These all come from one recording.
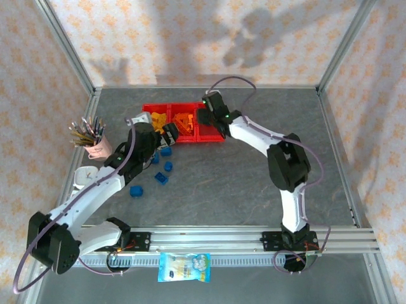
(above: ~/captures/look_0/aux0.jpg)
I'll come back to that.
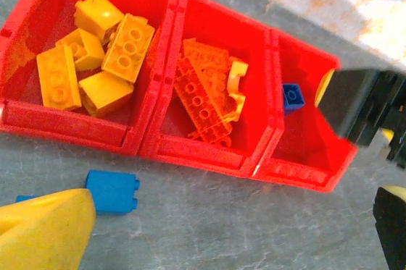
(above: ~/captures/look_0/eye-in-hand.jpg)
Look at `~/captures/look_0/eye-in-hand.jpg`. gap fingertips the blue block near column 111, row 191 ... 0.178m.
